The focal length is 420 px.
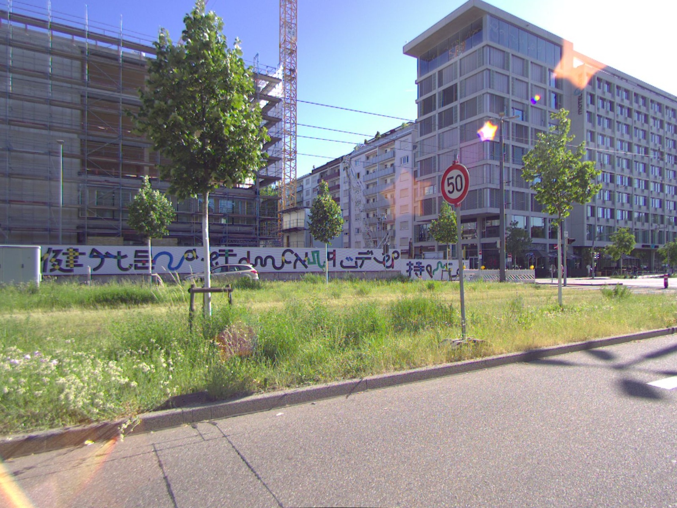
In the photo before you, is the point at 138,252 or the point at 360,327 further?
the point at 138,252

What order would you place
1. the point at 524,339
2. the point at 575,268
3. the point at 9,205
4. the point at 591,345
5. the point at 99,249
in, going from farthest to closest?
the point at 575,268
the point at 9,205
the point at 99,249
the point at 591,345
the point at 524,339

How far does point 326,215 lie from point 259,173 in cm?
1964

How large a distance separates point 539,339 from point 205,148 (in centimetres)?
623

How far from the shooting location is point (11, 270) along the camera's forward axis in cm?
1925

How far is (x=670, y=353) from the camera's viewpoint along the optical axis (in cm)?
664

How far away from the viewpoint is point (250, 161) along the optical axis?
23.2 ft

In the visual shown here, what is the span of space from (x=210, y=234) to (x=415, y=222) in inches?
1646

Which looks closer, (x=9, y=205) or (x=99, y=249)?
(x=99, y=249)

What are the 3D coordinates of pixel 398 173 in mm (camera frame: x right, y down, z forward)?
(11402, -14561, 78881)

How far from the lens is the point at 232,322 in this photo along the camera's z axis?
610 centimetres

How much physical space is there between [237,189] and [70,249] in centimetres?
1715

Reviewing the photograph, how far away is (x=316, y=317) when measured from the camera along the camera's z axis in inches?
274

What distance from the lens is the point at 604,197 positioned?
6728 cm

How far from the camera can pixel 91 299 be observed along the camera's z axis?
1396 cm

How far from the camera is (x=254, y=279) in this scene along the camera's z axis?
2295 centimetres

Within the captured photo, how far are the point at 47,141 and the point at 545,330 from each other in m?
40.7

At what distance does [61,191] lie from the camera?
3567 cm

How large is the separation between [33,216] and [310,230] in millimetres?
25581

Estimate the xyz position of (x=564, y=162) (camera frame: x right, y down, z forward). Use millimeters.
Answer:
(6581, -2559, 12085)

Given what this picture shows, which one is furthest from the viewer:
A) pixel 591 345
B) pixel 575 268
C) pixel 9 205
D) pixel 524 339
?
pixel 575 268

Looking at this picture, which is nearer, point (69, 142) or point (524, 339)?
point (524, 339)

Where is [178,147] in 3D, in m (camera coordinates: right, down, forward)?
(-2.57, -1.65, 6.73)
